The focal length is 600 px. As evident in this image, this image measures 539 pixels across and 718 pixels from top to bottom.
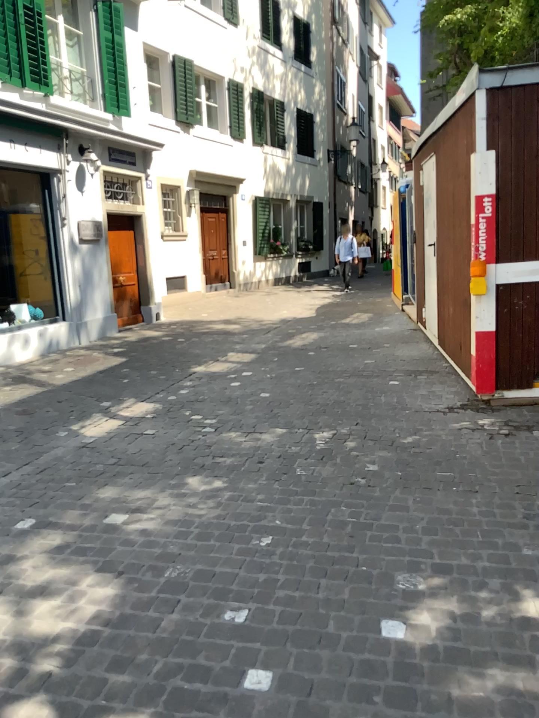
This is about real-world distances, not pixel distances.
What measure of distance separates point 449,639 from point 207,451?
2290mm

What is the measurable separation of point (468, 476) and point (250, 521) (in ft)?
4.15

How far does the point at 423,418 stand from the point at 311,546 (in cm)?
202

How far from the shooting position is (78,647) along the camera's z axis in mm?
2143

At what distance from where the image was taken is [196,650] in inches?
81.7

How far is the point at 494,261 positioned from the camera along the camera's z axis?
4445 mm

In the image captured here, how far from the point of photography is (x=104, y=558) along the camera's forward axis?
2.73 m

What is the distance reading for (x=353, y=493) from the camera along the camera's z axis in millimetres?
3242

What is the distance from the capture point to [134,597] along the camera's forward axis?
7.92 feet

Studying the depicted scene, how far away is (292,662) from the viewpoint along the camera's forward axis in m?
1.99

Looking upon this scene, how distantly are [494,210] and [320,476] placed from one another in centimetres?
238

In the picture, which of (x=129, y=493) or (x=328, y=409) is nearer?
(x=129, y=493)

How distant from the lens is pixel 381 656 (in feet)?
6.50

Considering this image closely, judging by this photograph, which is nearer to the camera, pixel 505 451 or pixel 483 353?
pixel 505 451

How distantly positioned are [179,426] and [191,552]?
1977 millimetres

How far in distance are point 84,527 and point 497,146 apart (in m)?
3.72

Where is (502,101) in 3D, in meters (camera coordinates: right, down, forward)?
(1.65, -1.82, 4.25)

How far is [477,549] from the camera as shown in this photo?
2.58 meters

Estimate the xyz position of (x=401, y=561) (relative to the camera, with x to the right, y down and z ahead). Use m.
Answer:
(0.56, 0.87, 2.54)

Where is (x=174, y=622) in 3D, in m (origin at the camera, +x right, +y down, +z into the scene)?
(-0.36, 1.00, 2.24)

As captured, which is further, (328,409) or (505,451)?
(328,409)
